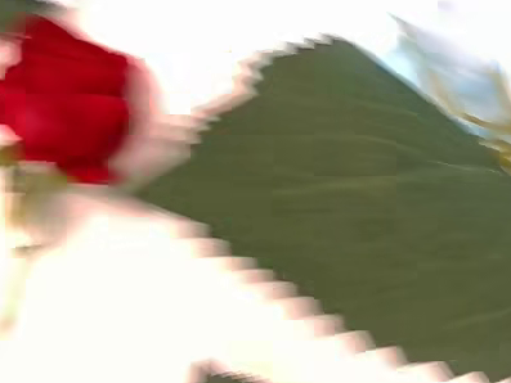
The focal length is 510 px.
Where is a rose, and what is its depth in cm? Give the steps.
Location: (65, 100)
Endpoints: (38, 161), (86, 40)
Apparent size = sqrt((86 - 38)^2 + (161 - 40)^2) = 130 px
True size: about 6.7 cm
Depth = focal length * true size / apparent size = 510 * 6.7 / 130 = 26.3 cm
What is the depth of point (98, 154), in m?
0.255
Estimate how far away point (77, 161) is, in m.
0.255
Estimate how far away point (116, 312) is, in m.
0.306
